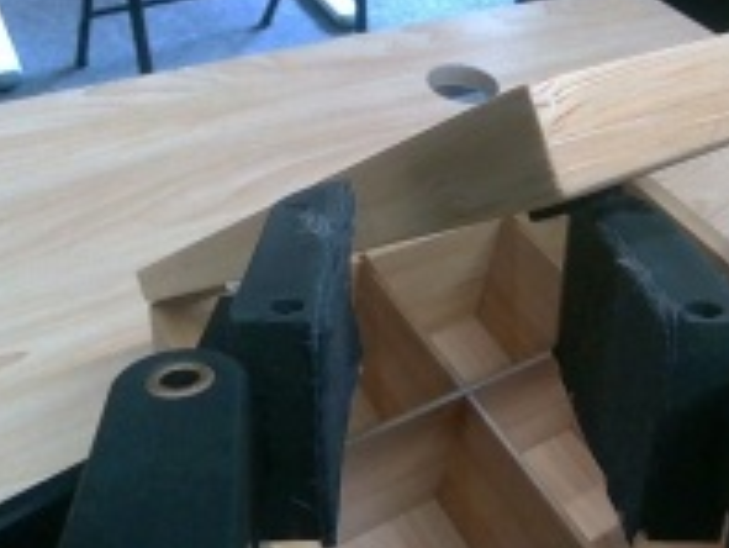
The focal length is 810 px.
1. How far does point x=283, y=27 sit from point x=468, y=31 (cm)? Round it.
126
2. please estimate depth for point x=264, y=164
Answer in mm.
463
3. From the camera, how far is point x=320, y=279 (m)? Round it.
0.08
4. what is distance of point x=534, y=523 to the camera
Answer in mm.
252
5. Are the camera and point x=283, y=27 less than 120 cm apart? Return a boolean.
False
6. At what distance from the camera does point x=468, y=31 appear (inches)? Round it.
24
